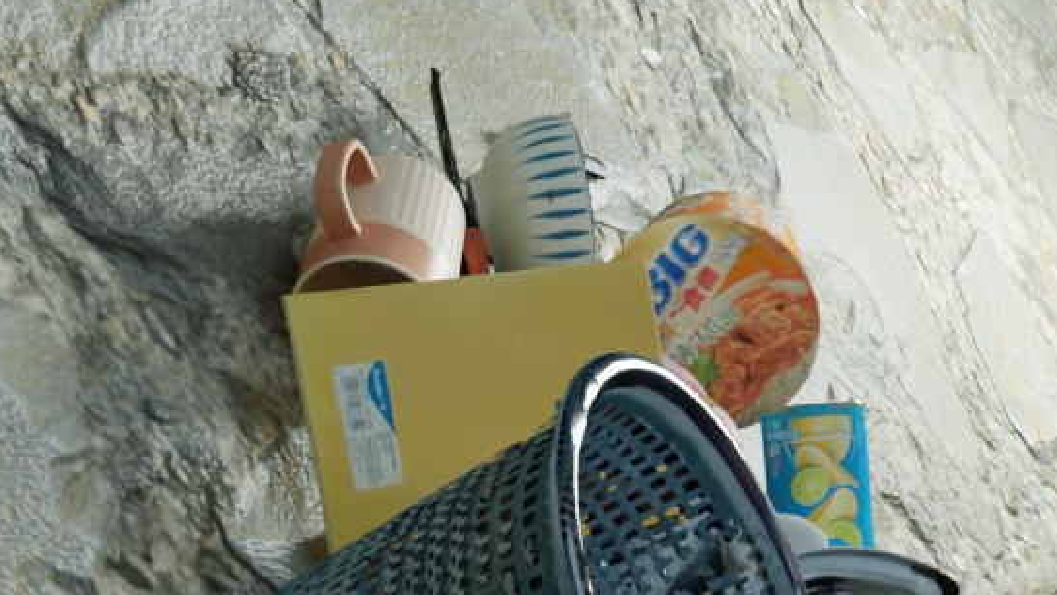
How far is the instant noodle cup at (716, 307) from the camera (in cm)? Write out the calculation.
Edge pixels: (681, 199), (785, 405)
True size ≈ 15.5 cm
Size in pixels = sqrt((785 - 681)^2 + (405 - 199)^2) = 231 px
Focal length ≈ 1780 px
Depth = focal length * true size / size in pixels = 1780 * 15.5 / 231 = 119.4 cm
